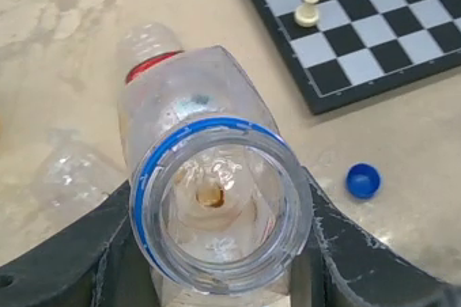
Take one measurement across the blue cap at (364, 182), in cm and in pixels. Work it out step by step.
True span ≈ 3.0 cm
Edge pixels: (350, 168), (374, 192)
Span in pixels = √((374 - 350)² + (192 - 168)²) = 34 px
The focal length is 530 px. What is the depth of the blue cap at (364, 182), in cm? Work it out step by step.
Distance = focal length × true span / span in pixels = 530 × 3.0 / 34 = 46.8 cm
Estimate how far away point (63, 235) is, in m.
0.09
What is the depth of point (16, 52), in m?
0.55
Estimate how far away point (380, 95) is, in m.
0.54
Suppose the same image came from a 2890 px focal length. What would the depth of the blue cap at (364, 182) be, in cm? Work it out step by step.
Distance = focal length × true span / span in pixels = 2890 × 3.0 / 34 = 255.0 cm
